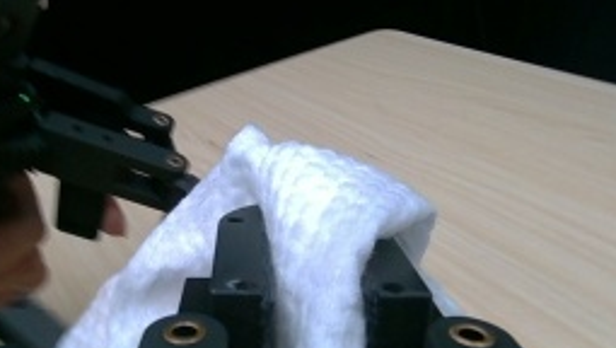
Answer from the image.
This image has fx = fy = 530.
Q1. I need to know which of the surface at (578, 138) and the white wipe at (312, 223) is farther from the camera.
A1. The surface at (578, 138).

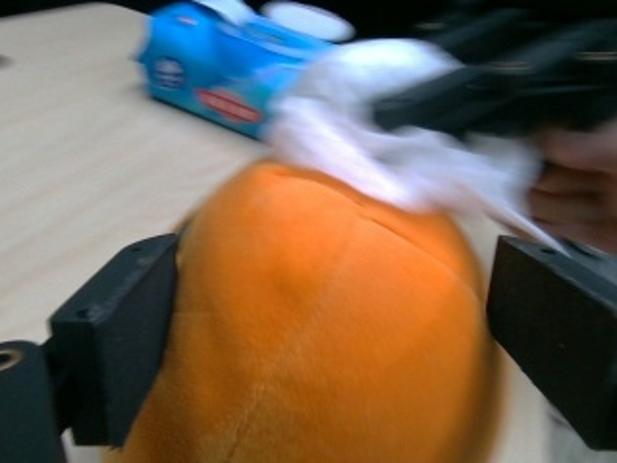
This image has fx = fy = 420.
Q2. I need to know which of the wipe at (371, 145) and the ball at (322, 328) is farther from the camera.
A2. The wipe.

